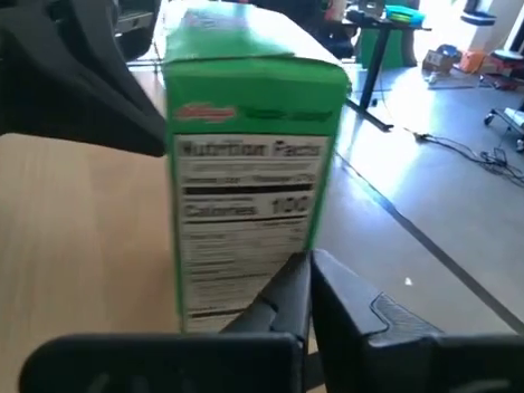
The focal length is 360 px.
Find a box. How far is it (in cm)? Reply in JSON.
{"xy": [256, 82], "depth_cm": 7.7}
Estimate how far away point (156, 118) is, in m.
0.174
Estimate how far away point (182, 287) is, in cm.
10.8
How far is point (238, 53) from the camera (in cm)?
7.8
